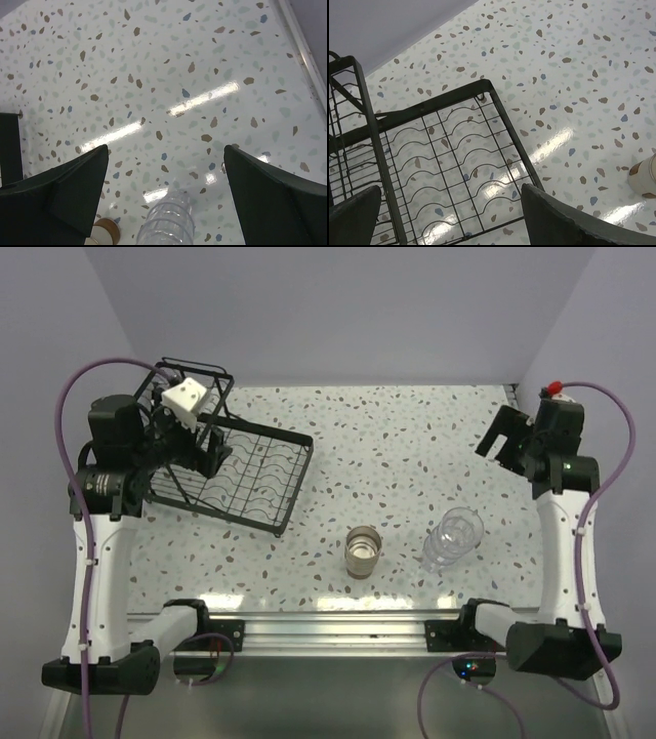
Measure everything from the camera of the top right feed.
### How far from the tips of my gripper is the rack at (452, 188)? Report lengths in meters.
Around 0.34 m.

